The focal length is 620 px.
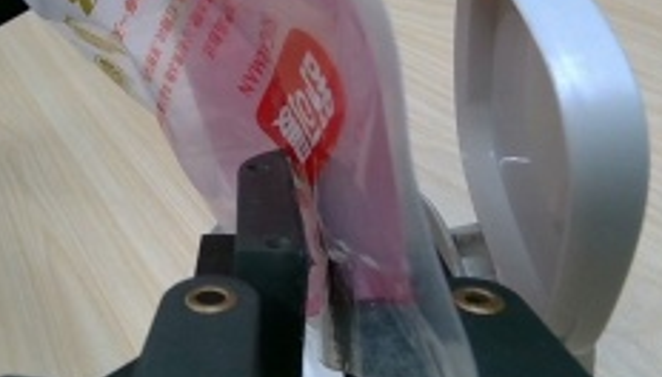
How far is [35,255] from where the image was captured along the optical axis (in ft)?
1.13

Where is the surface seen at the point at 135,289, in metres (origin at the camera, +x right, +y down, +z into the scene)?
(-0.102, 0.053, 0.316)

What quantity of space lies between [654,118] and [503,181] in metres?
0.20

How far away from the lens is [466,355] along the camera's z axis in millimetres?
63

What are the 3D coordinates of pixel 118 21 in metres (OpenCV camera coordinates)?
(-0.047, -0.037, 0.130)

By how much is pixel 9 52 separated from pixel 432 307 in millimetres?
556

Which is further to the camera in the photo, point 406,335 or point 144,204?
point 144,204

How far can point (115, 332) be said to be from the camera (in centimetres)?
30.0

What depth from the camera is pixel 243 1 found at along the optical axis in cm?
8.9

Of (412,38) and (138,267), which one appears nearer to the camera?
(138,267)

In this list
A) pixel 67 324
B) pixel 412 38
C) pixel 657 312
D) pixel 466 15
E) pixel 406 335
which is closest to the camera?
pixel 406 335

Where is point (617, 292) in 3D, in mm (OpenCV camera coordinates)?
(49, 18, 115)

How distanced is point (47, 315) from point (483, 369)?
0.997ft

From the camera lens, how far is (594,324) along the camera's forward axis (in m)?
0.12

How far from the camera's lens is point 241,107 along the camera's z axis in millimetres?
109

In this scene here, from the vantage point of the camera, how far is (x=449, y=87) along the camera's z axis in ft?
1.22

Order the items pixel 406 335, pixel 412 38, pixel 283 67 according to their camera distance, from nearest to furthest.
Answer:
pixel 406 335, pixel 283 67, pixel 412 38

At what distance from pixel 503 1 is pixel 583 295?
0.229 ft

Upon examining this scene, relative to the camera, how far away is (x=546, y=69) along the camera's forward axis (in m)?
0.10

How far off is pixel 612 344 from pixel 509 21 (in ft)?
0.53

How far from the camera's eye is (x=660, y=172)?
0.31m

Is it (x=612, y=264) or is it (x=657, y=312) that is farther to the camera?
(x=657, y=312)

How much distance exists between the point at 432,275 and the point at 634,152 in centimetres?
5.0
